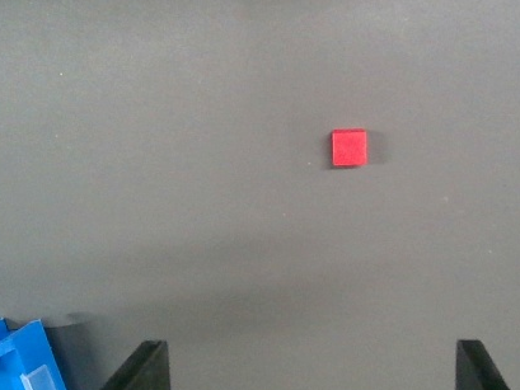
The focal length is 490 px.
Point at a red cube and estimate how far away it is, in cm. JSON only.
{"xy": [350, 144], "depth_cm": 54.9}
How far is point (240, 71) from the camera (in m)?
0.54
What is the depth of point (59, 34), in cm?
53.5
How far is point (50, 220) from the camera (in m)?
0.58
